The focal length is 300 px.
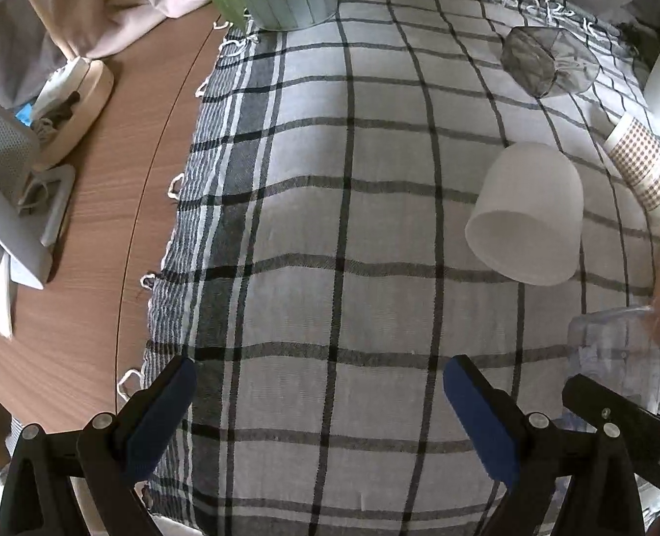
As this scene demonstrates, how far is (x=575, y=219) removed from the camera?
0.116 metres

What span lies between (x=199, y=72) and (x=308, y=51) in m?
0.117

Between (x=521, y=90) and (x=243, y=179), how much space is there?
262mm

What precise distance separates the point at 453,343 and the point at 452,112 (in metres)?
0.172

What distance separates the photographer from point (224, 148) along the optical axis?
0.682ft

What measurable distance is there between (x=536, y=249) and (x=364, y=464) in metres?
0.155

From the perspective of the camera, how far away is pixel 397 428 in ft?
0.514

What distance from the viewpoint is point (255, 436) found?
16.2cm

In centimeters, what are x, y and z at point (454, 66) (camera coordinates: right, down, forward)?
(11.5, -18.3, 21.3)

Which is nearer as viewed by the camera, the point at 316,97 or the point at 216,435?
the point at 216,435

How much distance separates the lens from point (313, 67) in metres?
0.223

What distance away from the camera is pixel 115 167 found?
230 mm

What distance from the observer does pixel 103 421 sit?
5.8cm

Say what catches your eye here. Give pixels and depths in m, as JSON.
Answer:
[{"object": "checked cloth", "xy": [323, 213], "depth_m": 0.189}]

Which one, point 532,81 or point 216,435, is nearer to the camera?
point 216,435

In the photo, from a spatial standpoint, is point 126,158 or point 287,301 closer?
point 287,301

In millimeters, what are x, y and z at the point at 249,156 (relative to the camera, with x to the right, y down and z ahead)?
(-58, -82, 205)

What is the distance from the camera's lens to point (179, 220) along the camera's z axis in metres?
0.201
